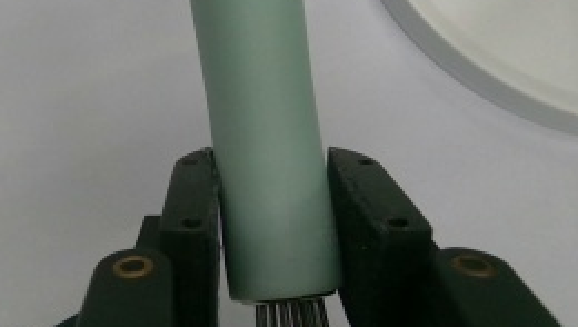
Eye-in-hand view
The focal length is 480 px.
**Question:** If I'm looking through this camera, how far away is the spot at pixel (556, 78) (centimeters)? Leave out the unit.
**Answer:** 22.0

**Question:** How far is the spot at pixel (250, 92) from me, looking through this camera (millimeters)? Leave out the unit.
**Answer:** 83

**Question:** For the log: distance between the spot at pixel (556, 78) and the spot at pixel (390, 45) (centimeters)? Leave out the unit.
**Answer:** 7.1

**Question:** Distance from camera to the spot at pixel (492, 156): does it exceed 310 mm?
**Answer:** No

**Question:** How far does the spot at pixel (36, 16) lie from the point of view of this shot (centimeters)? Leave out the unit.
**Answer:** 18.2

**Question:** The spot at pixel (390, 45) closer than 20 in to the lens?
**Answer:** Yes

